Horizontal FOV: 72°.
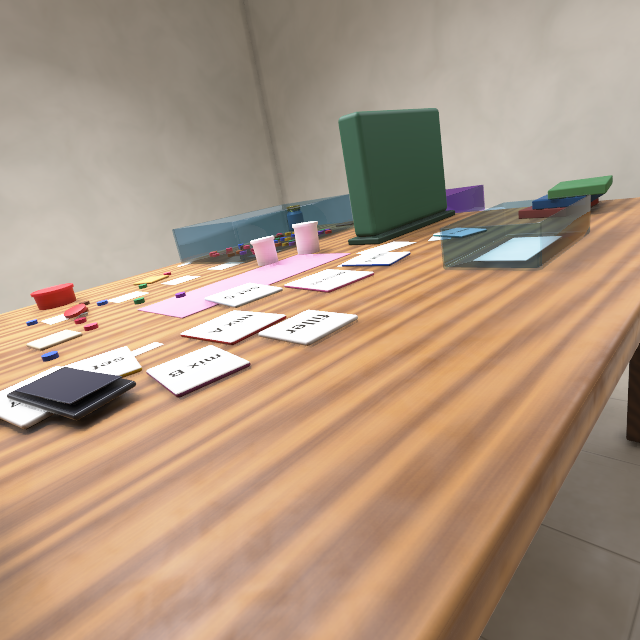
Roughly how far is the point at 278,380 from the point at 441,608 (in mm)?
313

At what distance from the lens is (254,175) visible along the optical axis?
3.823 meters

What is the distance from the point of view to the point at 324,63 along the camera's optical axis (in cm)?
325.6

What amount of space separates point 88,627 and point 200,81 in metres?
3.824

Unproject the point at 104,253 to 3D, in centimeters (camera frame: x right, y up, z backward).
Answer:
(-148.4, 45.8, -300.1)

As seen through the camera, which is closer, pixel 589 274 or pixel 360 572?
pixel 360 572

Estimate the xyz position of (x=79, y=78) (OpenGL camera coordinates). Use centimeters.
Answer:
(-154.4, 155.0, -279.7)

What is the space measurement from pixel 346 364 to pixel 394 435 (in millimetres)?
159

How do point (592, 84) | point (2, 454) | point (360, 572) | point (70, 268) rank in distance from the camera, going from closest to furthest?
1. point (360, 572)
2. point (2, 454)
3. point (592, 84)
4. point (70, 268)

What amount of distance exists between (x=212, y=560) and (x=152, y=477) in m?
0.121

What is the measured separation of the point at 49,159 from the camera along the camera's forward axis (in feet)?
8.926

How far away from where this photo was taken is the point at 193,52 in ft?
10.904

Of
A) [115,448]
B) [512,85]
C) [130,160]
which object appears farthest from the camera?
[130,160]

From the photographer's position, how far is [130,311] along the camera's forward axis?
3.285ft

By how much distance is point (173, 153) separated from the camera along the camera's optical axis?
10.775ft

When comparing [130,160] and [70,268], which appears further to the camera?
[130,160]

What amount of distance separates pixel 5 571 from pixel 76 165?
10.216ft

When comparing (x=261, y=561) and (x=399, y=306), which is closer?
(x=261, y=561)

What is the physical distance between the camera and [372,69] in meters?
3.010

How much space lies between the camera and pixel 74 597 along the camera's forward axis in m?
0.261

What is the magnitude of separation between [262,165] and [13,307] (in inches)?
88.09

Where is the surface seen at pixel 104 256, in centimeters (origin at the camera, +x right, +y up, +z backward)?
(-148.5, 43.8, -300.2)

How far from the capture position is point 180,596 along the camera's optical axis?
0.248 meters
